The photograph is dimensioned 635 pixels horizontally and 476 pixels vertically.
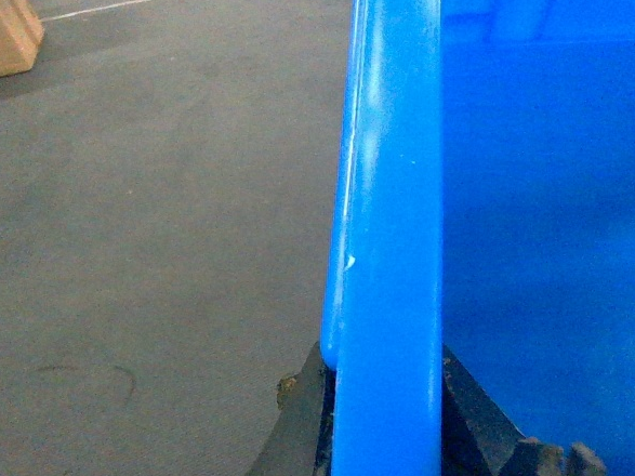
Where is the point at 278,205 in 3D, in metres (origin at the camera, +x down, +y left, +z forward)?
(-0.039, 0.046, 0.531)

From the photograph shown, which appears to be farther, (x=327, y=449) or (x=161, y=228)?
(x=161, y=228)

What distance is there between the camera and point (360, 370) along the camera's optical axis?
0.066 metres

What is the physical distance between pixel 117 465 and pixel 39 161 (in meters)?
0.533

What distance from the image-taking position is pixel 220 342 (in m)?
0.390

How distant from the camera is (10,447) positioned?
33.7cm

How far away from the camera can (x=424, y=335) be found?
0.220ft

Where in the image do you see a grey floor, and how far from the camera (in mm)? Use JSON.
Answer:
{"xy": [144, 255], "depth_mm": 498}

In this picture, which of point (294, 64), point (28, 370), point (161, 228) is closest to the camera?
point (28, 370)

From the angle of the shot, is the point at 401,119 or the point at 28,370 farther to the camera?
the point at 28,370

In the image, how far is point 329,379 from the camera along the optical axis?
0.244ft

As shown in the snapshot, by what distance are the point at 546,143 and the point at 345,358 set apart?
8.55 inches

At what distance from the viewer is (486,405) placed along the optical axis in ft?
0.227

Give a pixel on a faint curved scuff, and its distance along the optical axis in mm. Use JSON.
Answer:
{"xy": [131, 381], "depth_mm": 377}

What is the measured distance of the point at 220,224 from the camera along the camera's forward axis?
519 mm

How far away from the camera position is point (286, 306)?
16.26 inches

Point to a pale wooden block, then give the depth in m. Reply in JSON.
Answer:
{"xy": [5, 29], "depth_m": 0.847}

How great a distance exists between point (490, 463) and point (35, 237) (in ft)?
2.003

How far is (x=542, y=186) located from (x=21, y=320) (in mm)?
479

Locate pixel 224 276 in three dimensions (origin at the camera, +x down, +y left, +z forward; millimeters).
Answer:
(40, 95, 456)
